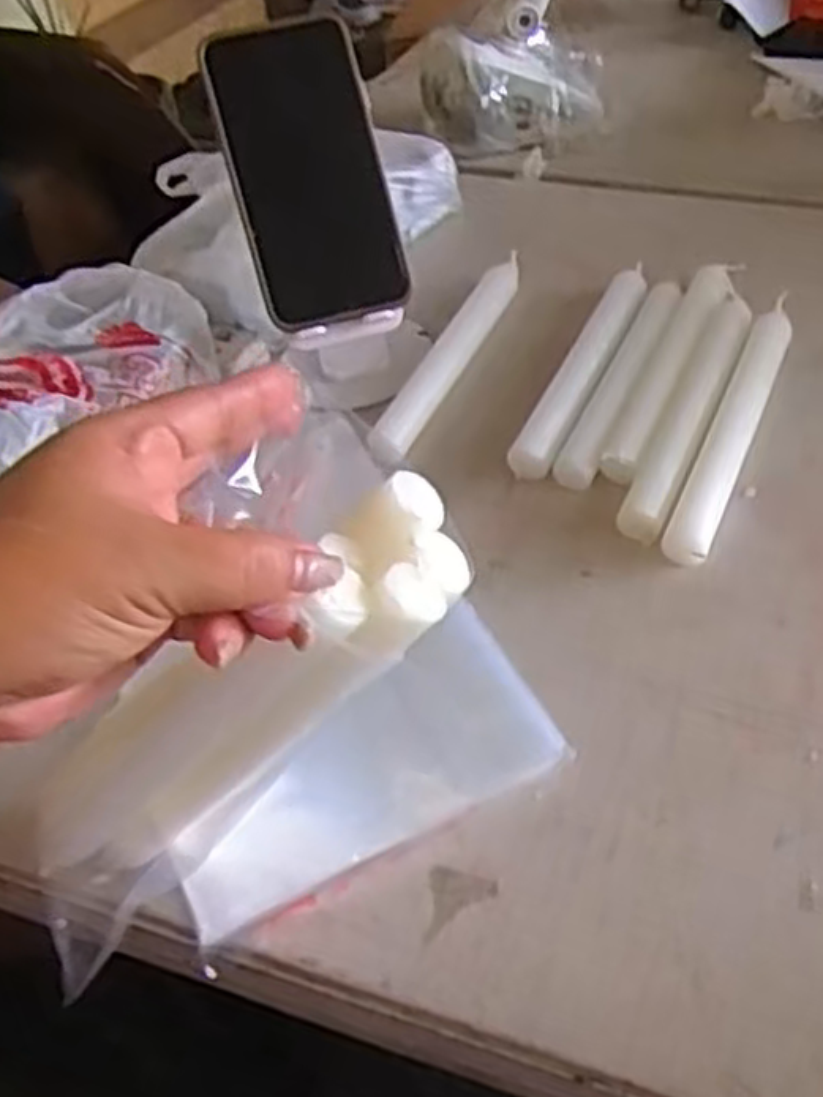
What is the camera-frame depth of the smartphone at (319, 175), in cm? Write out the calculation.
Edge pixels: (269, 25), (345, 324)
Real size across the line of sight ~ 16.6 cm
Size in pixels = sqrt((345 - 269)**2 + (324 - 25)**2) = 309 px
Focal length ~ 1070 px
Distance = focal length * real size / size in pixels = 1070 * 16.6 / 309 = 57.5 cm
